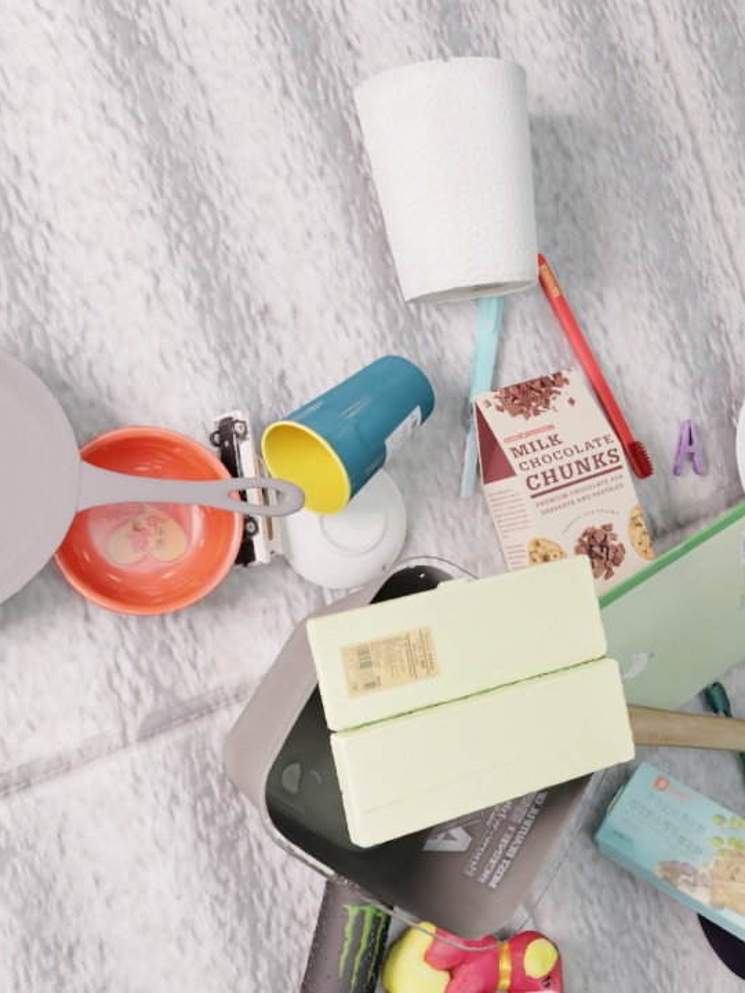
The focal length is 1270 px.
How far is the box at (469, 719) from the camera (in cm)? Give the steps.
Endpoints: (330, 744), (619, 667)
True size ≈ 17.8 cm
Size in the image = √((619 - 330)² + (744 - 667)²) = 299 px
Depth = focal length × true size / size in the image = 1270 × 17.8 / 299 = 75.6 cm
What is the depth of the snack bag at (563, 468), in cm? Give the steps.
Endpoints: (529, 379), (600, 594)
True size ≈ 18.1 cm
Size in the image = √((600 - 529)² + (594 - 379)²) = 226 px
Depth = focal length × true size / size in the image = 1270 × 18.1 / 226 = 101.7 cm
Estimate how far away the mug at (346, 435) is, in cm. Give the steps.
Endpoints: (410, 360), (289, 482)
True size ≈ 12.6 cm
Size in the image = √((410 - 289)² + (482 - 360)²) = 172 px
Depth = focal length × true size / size in the image = 1270 × 12.6 / 172 = 93.0 cm
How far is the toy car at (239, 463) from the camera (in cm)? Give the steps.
Endpoints: (227, 412), (260, 566)
True size ≈ 11.5 cm
Size in the image = √((260 - 227)² + (566 - 412)²) = 157 px
Depth = focal length × true size / size in the image = 1270 × 11.5 / 157 = 93.0 cm
